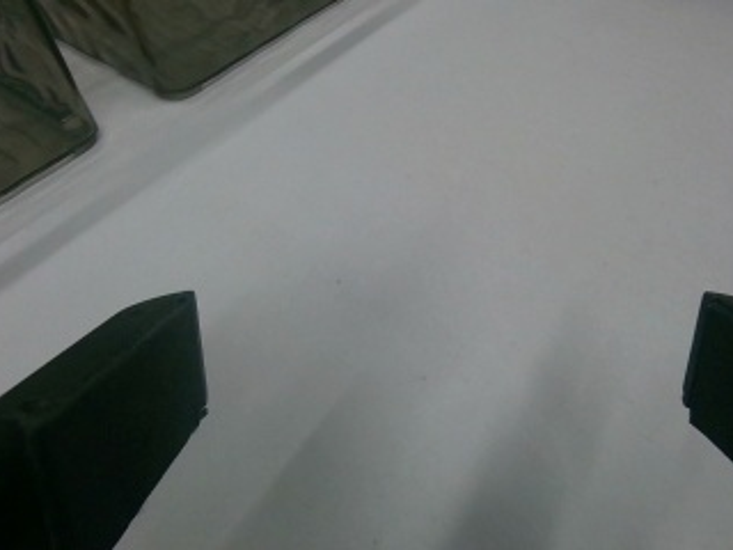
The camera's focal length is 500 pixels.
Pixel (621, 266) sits 16 centimetres from the camera.
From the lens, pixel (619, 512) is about 12 centimetres away.
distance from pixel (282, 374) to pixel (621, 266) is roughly 11 centimetres
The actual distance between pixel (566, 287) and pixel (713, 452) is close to 6 centimetres.
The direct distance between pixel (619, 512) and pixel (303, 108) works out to 17 centimetres.
